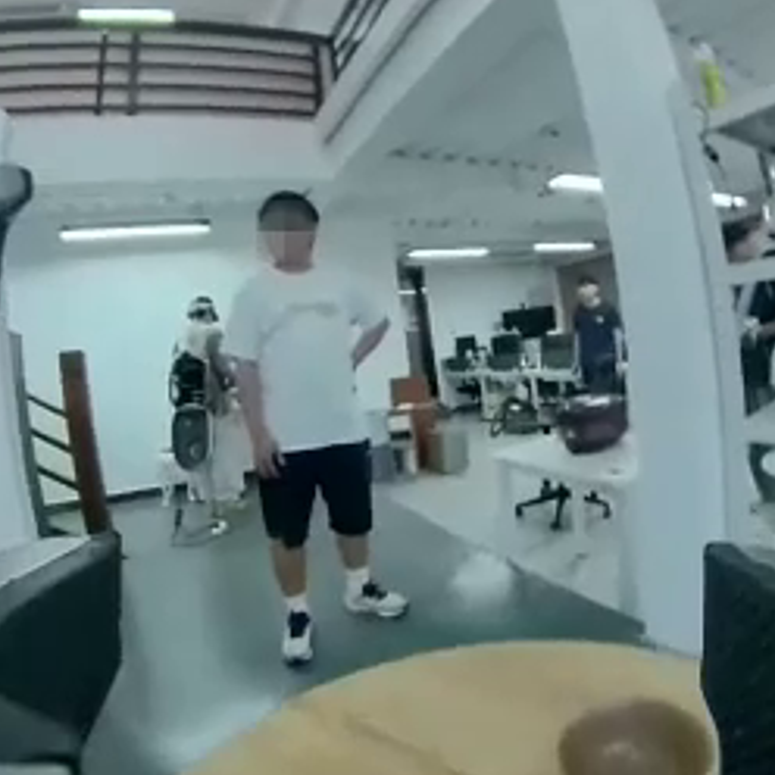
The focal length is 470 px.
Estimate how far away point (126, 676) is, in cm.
141.9
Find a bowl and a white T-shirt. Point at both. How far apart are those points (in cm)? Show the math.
Bowl: at (604, 742), depth ≈ 29.0 cm
White T-shirt: at (298, 326), depth ≈ 168.2 cm
Offset across the image ≈ 64.3 cm
Depth offset = 168.2 - 29.0 = 139.2 cm
Total distance = sqrt(offset across the image^2 + depth offset^2) = sqrt(64.3^2 + 139.2^2) = 153.3 cm
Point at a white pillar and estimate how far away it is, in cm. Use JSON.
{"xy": [639, 114], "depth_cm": 123.7}
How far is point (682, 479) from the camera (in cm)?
123.9
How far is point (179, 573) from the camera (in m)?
2.375
